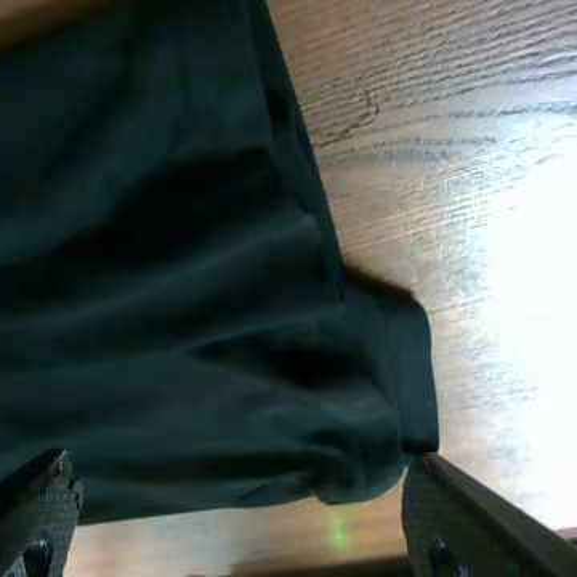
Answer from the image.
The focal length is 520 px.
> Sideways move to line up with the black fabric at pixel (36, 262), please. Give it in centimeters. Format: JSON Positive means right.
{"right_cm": -8.3}
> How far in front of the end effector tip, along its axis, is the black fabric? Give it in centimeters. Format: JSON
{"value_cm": 12.2}
